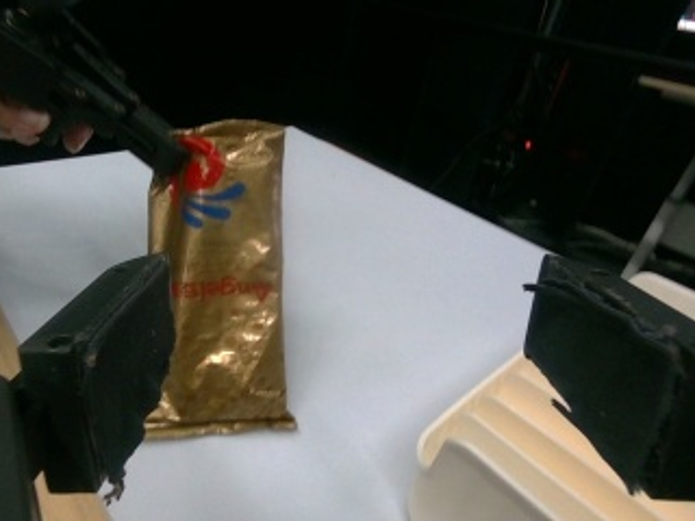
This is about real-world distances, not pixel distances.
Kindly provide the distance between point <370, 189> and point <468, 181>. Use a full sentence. As the crow flies, point <370, 189> to point <468, 181> is 116.2 cm.
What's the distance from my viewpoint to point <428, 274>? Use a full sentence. The image puts point <428, 274> at a depth of 46.8 cm.
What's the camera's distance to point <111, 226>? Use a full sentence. Along the camera's viewing axis, point <111, 226> is 44.1 cm out.
